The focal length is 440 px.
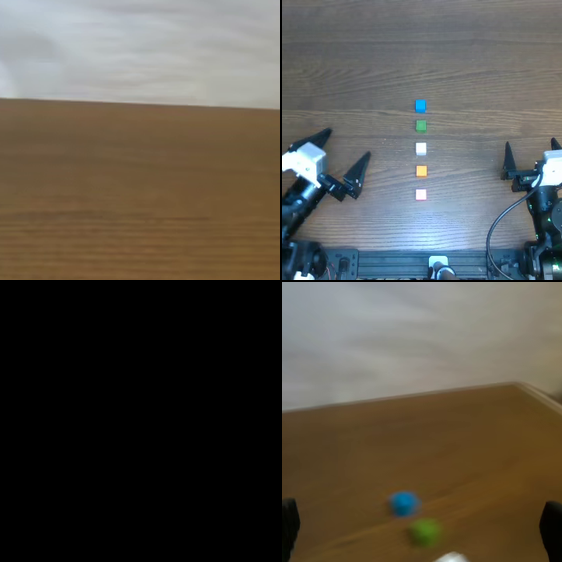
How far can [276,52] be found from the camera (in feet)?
2.00

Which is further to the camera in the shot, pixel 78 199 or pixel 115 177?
pixel 115 177

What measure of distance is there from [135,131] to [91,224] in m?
0.20

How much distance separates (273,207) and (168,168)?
11.8cm

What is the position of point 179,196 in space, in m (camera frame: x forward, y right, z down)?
(0.441, 0.039, 0.057)

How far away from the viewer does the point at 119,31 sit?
1.971 feet

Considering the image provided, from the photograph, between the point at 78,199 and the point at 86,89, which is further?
the point at 86,89

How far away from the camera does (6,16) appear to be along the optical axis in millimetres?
596

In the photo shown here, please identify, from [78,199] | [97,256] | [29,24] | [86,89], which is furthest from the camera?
[86,89]

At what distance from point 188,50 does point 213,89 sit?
69 millimetres

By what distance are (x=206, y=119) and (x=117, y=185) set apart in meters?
0.20

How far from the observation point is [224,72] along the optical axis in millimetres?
624

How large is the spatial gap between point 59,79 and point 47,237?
1.039 feet

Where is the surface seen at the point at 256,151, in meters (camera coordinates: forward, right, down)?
(0.532, 0.137, 0.014)

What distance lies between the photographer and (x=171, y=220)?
40.5 centimetres

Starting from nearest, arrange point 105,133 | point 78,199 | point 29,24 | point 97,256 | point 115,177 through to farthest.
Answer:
1. point 97,256
2. point 78,199
3. point 115,177
4. point 105,133
5. point 29,24

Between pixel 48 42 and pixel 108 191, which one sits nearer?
pixel 108 191

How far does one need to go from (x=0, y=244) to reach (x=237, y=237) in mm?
208

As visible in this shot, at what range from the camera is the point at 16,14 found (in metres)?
0.59

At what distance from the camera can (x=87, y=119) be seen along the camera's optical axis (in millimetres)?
593

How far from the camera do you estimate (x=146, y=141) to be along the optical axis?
1.775ft

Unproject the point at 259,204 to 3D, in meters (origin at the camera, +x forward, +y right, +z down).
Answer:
(0.436, 0.116, 0.064)

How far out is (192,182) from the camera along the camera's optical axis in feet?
1.53
